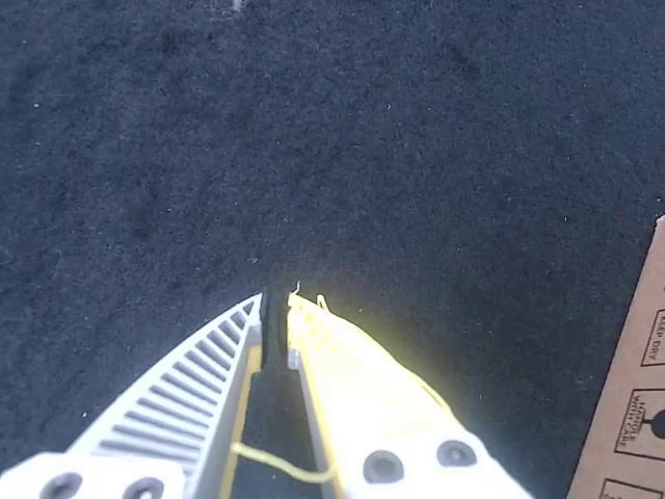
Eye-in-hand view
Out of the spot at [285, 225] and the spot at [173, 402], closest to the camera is the spot at [173, 402].
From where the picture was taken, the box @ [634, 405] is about 159 mm away.
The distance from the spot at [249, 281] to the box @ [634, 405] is 137 mm.
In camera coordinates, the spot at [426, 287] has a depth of 175 mm.
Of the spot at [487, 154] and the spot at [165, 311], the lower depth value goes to the spot at [165, 311].
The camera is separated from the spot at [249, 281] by 165 mm.
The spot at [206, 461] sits 81 mm from the camera.
